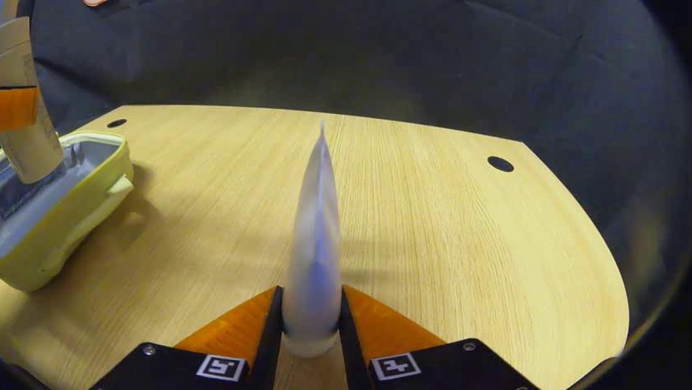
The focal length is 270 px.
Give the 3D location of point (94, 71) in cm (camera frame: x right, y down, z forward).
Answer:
(-61.9, -36.8, 40.2)

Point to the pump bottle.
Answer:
(32, 151)

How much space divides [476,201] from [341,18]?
409 mm

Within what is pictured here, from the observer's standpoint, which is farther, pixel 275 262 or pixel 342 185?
pixel 342 185

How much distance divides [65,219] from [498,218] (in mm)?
506

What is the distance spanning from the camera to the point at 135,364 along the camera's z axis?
52 mm

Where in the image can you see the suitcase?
(45, 212)

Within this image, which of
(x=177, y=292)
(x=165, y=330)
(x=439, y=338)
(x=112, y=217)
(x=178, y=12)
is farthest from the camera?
(x=178, y=12)

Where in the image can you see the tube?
(315, 241)

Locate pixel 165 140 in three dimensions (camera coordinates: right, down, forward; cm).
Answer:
(-33.1, -11.9, 42.2)

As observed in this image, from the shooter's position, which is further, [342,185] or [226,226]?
[342,185]

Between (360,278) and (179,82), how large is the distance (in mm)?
630

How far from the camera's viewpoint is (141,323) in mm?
161

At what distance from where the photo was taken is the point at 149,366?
0.05 meters

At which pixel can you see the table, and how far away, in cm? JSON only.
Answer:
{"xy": [435, 224], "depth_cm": 31.3}

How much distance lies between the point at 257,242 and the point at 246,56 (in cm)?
44.2

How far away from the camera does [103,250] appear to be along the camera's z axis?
0.681 feet

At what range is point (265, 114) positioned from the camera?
0.54 meters

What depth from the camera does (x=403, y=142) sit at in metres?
0.48

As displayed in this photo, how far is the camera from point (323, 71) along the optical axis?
1.625 feet

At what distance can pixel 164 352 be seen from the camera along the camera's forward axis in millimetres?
64
